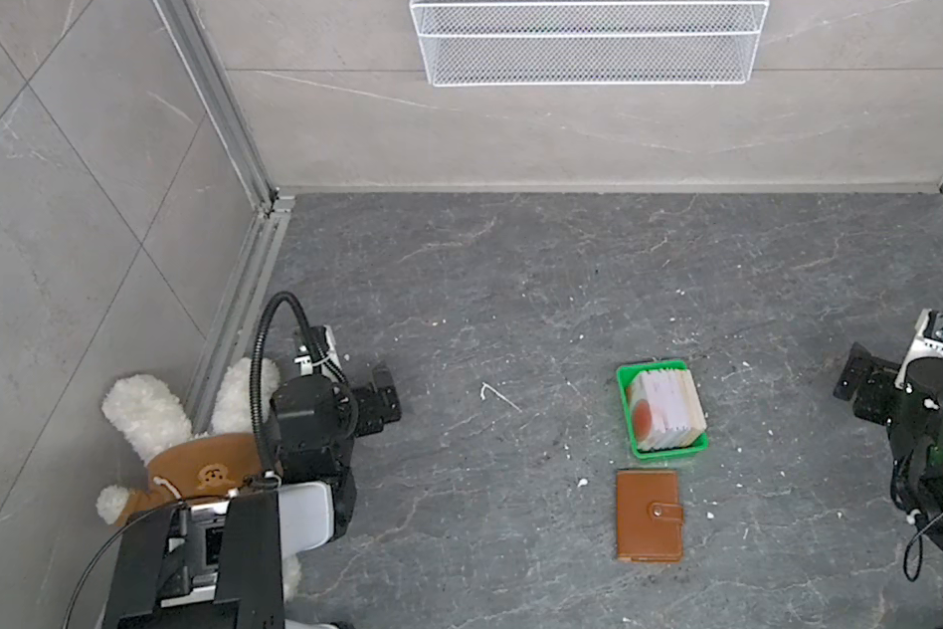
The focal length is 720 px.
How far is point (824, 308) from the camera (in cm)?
108.7
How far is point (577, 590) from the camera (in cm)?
83.0
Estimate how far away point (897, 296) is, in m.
1.099
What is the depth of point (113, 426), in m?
0.836
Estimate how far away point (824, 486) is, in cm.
90.8
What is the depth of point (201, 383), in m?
1.058
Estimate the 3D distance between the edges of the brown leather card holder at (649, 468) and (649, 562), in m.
0.110
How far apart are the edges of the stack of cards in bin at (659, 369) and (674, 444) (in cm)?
9.7
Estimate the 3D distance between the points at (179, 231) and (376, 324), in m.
0.301
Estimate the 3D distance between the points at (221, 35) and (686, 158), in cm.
73.6
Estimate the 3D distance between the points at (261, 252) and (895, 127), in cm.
105.5
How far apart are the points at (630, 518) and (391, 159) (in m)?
0.699
